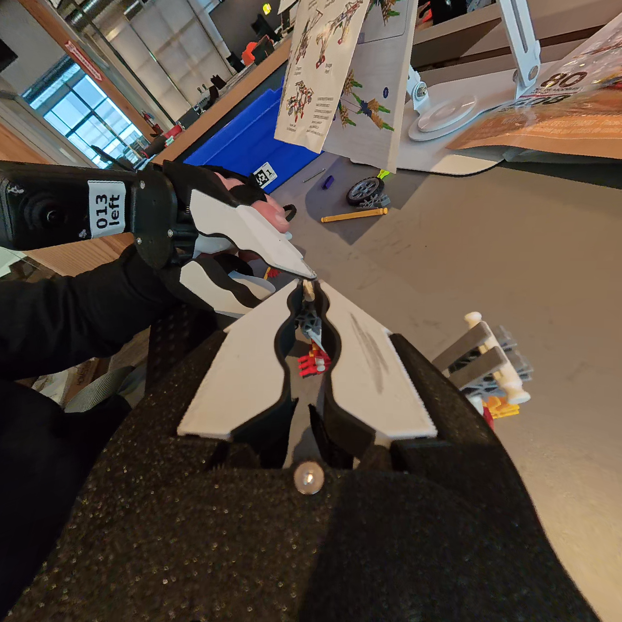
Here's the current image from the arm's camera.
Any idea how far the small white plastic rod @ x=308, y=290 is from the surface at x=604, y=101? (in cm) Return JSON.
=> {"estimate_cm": 26.7}
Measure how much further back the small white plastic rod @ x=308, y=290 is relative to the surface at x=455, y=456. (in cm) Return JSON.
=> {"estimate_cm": 8.2}
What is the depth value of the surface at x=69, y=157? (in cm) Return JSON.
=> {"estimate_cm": 401.3}
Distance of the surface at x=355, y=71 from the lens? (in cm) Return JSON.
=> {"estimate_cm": 23.6}
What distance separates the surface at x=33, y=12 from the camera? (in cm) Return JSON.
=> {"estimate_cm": 302.1}
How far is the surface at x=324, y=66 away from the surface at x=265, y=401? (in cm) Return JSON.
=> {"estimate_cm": 24.4}
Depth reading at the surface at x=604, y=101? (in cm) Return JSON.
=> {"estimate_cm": 19.4}
